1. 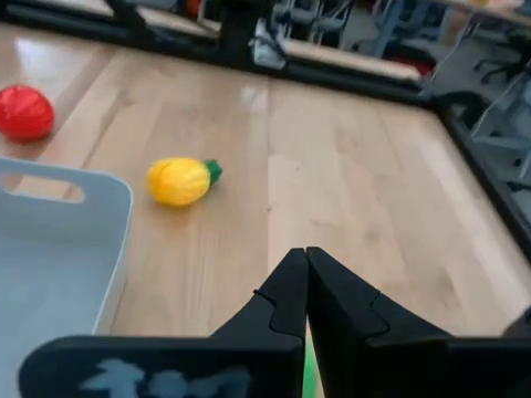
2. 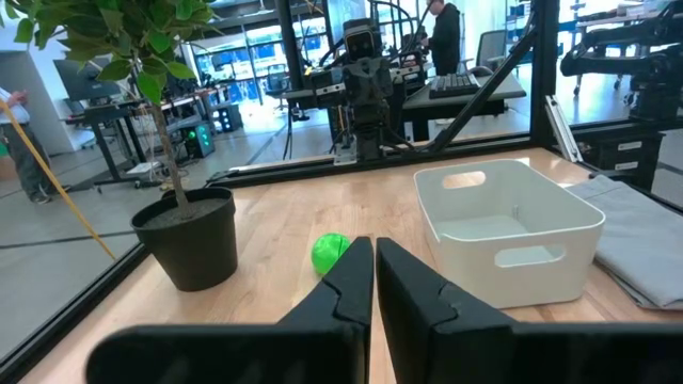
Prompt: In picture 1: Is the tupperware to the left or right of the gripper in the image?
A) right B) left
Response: B

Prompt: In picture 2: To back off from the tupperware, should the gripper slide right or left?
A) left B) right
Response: A

